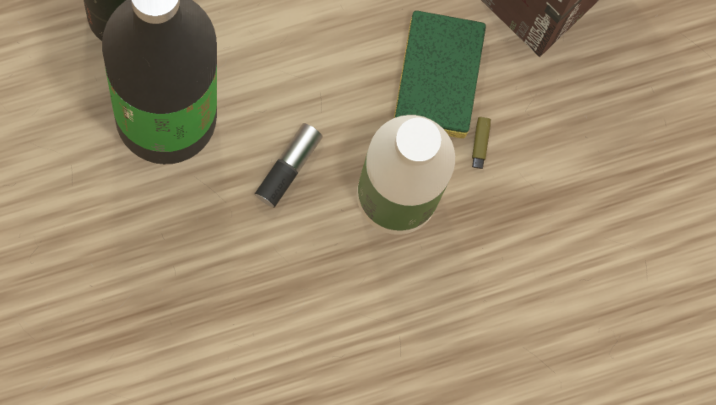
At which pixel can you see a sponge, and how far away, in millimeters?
(441,70), 1604 millimeters

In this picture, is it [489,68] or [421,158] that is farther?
[489,68]

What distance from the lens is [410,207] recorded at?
1.507 metres

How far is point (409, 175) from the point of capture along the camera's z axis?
57.58 inches

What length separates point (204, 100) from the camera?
4.846ft

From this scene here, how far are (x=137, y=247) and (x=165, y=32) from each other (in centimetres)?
27.7

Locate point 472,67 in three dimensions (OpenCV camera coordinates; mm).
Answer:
(85, -100, 1606)

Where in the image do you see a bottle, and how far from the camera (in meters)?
[162,78], 1.400 meters

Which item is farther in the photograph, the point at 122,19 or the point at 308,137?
the point at 308,137

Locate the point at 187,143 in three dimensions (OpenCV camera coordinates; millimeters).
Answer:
(-123, -42, 1555)

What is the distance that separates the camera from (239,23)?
1.627 meters

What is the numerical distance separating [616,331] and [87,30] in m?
0.455

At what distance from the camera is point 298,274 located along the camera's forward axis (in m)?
1.590

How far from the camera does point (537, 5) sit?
5.099 feet

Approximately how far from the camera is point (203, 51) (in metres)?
1.411

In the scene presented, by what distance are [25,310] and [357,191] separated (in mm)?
258

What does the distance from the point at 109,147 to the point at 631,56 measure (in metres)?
0.402

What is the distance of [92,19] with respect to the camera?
5.163ft

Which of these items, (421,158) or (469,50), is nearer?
(421,158)
